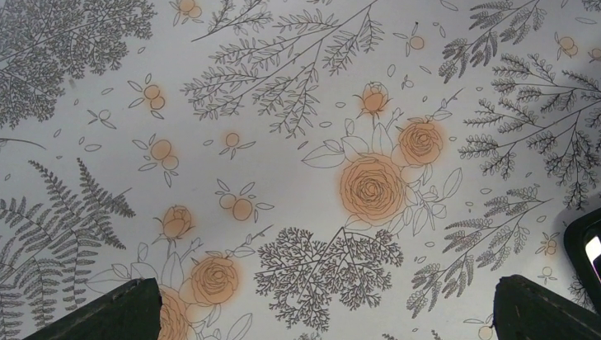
Query: What depth does the camera see the surface at 526,151 at?
Result: Roughly 0.212 meters from the viewpoint.
Query: So how far away from us is the surface at 185,132 in this picture?
Result: 0.219 meters or so.
Query: What's the distance between the surface at 138,285 and the surface at 185,132?
Result: Around 0.143 meters, point to point.
Query: What's the distance between the surface at 563,136 and the surface at 58,1?
Result: 0.331 meters or so.
Query: Find out if the surface at 11,282 is farther than 0.098 meters from the camera
Result: yes
Query: For this photo, is the surface at 563,136 or the surface at 530,326 closer to the camera?
Result: That's the surface at 530,326.
